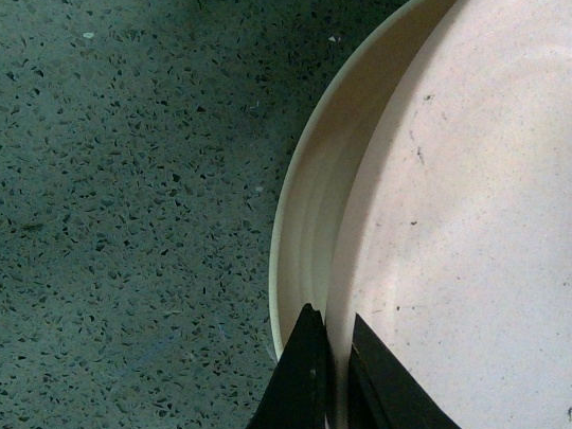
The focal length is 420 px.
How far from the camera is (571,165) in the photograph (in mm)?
130

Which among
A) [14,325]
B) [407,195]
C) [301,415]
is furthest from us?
[14,325]

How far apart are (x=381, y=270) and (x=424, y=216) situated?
0.059ft

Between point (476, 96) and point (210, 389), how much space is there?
5.27 inches

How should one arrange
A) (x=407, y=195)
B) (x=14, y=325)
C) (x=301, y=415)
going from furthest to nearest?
1. (x=14, y=325)
2. (x=407, y=195)
3. (x=301, y=415)

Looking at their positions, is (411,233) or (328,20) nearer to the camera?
(411,233)

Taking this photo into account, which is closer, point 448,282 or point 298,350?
point 298,350

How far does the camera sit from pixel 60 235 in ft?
0.47

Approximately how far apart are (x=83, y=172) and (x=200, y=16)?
0.223 ft

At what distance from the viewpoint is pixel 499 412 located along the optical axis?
0.13m

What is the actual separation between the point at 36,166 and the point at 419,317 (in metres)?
0.13

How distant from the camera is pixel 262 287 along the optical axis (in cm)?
16.1

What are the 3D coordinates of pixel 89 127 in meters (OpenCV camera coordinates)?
(-0.067, -0.030, 0.144)

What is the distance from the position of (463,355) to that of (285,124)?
9.8 centimetres

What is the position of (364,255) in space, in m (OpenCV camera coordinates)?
(0.014, 0.007, 0.074)

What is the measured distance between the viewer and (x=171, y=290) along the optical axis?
15.3 cm

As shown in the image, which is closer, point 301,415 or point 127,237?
point 301,415

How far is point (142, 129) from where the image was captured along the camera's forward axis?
14.8 cm

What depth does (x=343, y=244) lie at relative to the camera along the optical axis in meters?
0.08

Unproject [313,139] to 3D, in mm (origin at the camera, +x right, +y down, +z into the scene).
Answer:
(9, -26, 148)

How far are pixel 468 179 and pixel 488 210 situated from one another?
12 millimetres

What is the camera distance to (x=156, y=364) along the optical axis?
0.15 metres

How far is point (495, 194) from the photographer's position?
0.12 metres
